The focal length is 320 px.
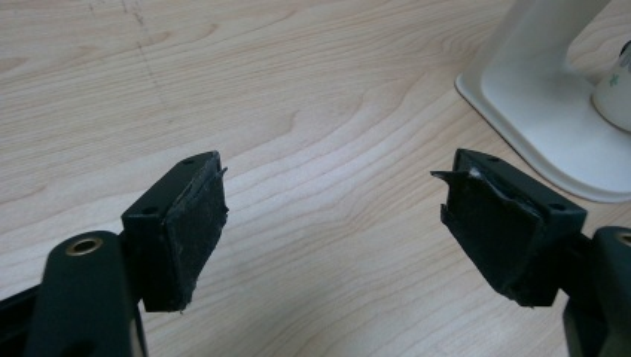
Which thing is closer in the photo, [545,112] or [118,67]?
[118,67]

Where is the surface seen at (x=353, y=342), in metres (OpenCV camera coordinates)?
(0.017, 0.071, 0.138)

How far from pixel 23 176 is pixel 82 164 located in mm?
25

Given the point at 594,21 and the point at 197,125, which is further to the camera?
the point at 594,21

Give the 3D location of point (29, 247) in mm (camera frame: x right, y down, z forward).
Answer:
(-123, 30, 138)

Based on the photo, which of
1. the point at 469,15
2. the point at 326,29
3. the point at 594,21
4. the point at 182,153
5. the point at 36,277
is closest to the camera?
the point at 36,277

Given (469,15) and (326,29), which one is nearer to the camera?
(326,29)

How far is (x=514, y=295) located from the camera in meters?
0.079

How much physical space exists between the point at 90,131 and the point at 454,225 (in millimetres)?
184

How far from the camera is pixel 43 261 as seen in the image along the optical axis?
5.35 inches

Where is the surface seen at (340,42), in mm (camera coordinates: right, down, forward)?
(20, -104, 246)

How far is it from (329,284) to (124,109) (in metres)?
0.150

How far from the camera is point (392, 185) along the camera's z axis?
7.24 inches

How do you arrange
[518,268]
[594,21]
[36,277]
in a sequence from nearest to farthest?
[518,268] < [36,277] < [594,21]

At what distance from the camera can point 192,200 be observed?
0.271 ft

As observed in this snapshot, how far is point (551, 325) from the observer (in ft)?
0.508

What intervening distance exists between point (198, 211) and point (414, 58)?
0.222 metres

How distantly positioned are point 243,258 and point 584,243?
12.4cm

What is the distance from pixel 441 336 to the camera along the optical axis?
0.144 metres

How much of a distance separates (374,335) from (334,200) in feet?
0.222

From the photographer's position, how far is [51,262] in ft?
0.209

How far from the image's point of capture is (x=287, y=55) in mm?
228

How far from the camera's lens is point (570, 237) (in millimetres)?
71
